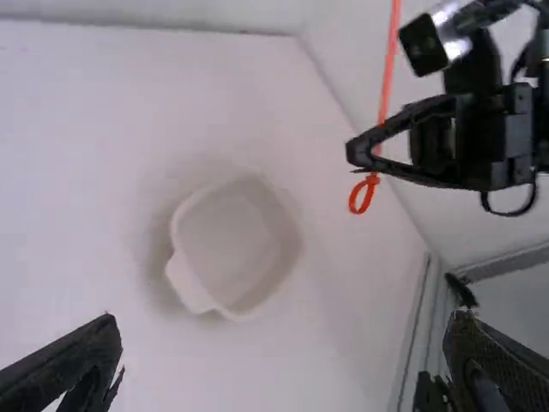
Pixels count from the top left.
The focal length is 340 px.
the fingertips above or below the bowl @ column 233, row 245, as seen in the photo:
Below.
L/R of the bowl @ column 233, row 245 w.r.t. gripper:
Left.
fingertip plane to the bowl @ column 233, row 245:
0.29 metres.
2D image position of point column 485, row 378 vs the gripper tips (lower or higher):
Lower.
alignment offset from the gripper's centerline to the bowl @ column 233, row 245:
Left by 0.06 metres and down by 0.15 metres.
